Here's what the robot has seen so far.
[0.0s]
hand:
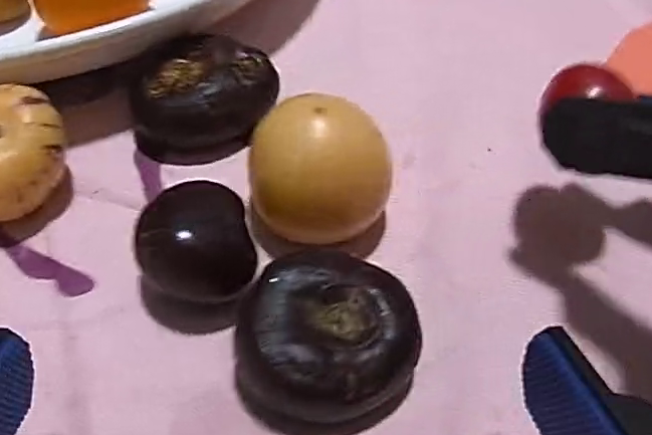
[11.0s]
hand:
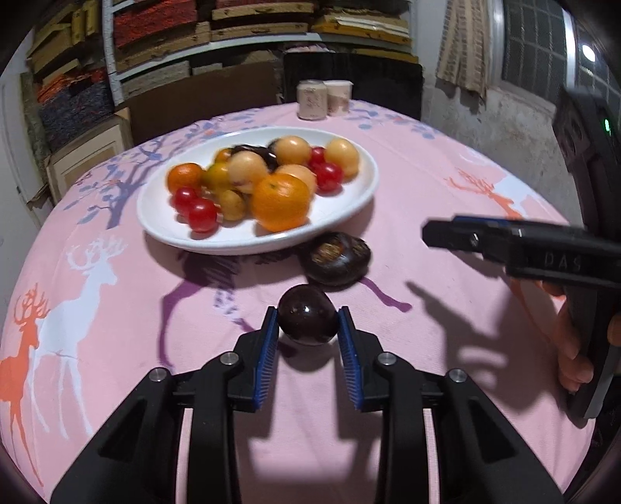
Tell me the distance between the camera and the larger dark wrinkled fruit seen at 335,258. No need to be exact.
16 centimetres
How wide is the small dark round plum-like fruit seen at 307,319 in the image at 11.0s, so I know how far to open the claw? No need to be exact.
3 centimetres
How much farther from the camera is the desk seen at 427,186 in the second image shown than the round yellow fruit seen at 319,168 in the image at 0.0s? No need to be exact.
11 centimetres
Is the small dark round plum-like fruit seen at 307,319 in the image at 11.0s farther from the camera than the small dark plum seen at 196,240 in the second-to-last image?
nope
